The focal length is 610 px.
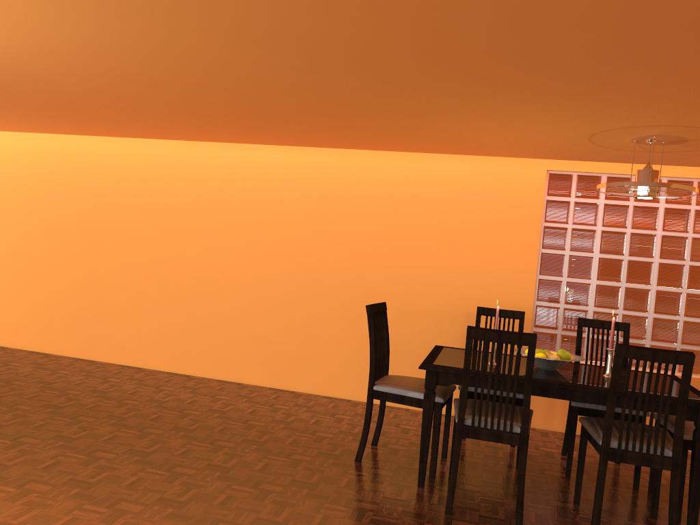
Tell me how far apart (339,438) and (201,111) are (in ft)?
6.36

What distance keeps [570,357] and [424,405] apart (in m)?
0.76

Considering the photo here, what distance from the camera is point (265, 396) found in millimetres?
4222

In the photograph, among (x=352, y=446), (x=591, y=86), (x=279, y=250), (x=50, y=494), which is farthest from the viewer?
(x=279, y=250)

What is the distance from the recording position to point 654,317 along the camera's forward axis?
12.7 ft

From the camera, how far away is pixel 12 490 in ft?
7.86

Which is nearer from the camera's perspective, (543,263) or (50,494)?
(50,494)

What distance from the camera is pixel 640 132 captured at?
273 cm

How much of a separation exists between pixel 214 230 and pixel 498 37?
3.22m

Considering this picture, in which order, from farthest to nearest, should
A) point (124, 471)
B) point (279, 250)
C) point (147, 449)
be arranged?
point (279, 250), point (147, 449), point (124, 471)

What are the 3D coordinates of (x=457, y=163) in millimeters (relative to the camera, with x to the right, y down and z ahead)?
(738, -678, 4158)

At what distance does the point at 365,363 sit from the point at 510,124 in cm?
212

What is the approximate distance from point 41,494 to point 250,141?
2398 mm

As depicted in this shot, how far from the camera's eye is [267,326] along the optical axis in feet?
14.7

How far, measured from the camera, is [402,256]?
425cm

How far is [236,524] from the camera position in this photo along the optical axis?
228 centimetres

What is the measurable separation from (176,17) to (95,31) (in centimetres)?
39

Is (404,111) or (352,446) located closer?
(404,111)

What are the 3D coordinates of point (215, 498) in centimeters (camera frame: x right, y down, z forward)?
(-55, 97, 249)

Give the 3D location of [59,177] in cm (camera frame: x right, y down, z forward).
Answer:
(-236, -69, 492)

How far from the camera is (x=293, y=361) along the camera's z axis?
4.44 metres

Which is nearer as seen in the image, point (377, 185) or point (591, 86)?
point (591, 86)

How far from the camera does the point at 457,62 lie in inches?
78.3
